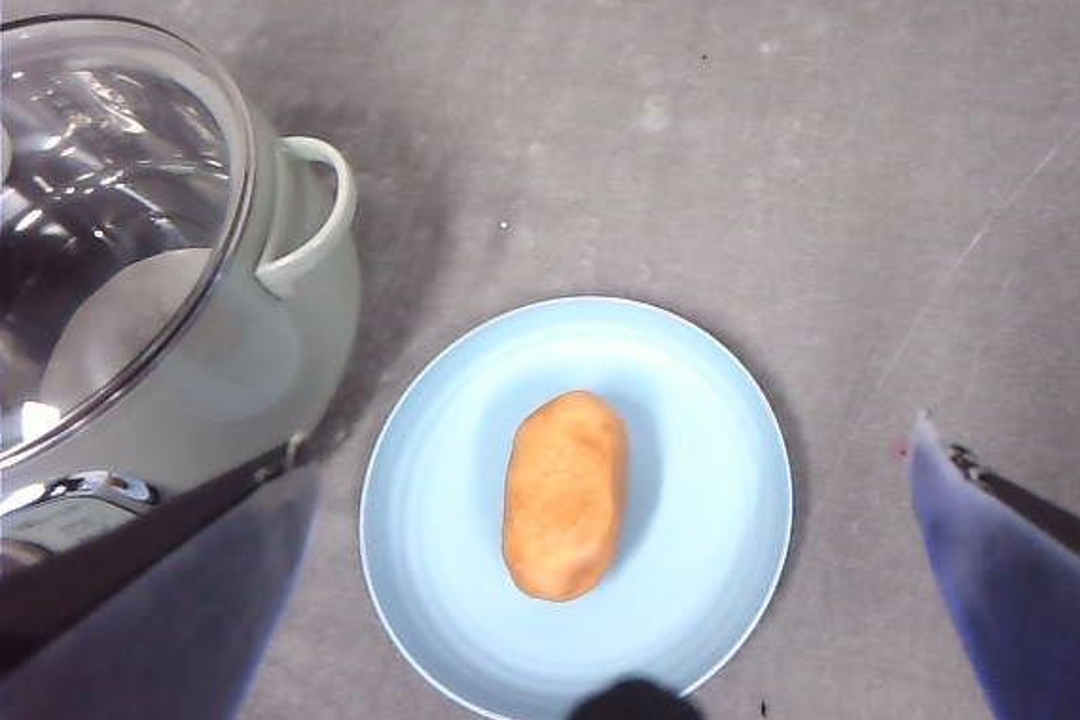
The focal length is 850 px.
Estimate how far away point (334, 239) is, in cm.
36.6
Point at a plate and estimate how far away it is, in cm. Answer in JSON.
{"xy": [720, 486], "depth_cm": 40.8}
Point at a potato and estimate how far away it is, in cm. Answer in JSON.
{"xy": [565, 493], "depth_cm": 35.9}
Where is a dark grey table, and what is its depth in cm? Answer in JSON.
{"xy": [853, 90], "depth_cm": 51.5}
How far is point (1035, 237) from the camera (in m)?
0.455
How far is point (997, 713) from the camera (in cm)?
11.0
